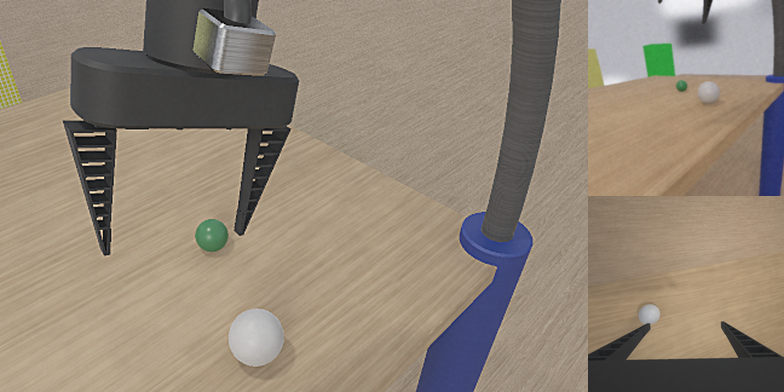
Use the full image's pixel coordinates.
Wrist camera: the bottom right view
What's the depth of the point at (633,324) in this frame in cm? -> 32.2 centimetres
Taking the point at (665,327) as the closer one, how much farther is the point at (741,321) in cm? -> 6.1 centimetres
How far is the ball at (649,314) from me, looking through this camera in cm? -> 27.8 centimetres
Depth to the point at (758,214), please. Report lengths in cm. -> 120.9 centimetres
Could you estimate how far the point at (773,326) is from the camera in cm? -> 44.2 centimetres
